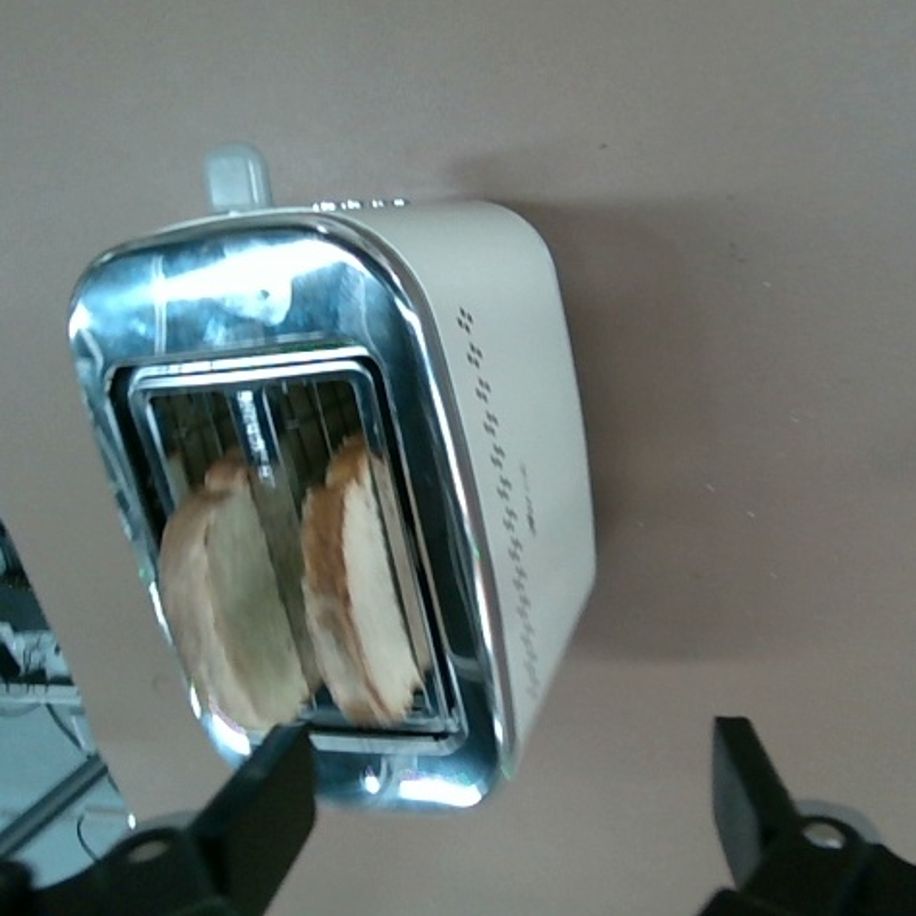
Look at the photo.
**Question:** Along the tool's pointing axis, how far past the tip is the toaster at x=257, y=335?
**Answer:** 9.8 centimetres

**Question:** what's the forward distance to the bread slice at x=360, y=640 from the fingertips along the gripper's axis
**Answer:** 9.2 centimetres

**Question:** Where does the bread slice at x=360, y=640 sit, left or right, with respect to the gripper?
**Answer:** left

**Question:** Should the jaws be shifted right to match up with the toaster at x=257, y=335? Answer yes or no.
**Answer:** no

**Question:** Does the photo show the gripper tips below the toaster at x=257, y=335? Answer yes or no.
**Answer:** yes

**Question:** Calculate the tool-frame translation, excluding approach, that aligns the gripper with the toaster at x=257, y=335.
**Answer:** left 9.3 centimetres, up 9.7 centimetres

